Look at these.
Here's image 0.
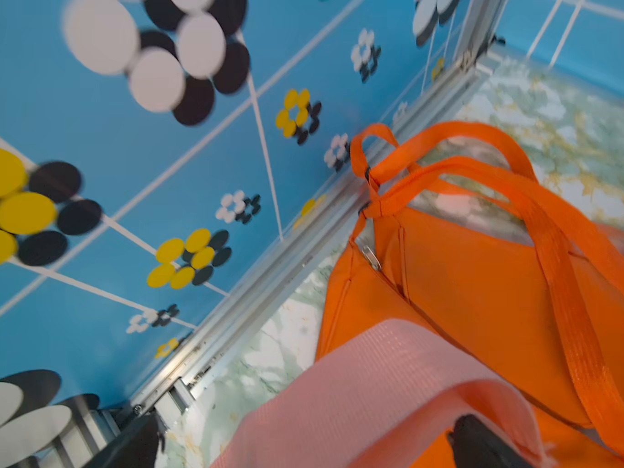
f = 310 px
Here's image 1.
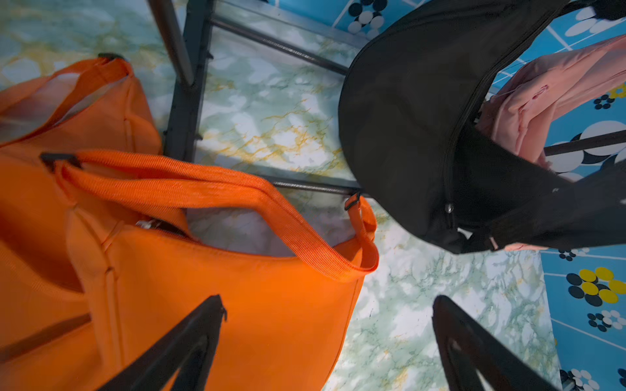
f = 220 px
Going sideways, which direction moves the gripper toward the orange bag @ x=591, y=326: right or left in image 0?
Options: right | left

right

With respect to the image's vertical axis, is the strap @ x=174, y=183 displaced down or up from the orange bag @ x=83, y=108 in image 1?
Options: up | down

down

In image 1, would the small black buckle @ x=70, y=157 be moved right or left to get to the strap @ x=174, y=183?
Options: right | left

right

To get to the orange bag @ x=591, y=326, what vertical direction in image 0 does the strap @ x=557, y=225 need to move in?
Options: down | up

down

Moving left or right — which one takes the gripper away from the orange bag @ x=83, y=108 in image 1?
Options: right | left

right

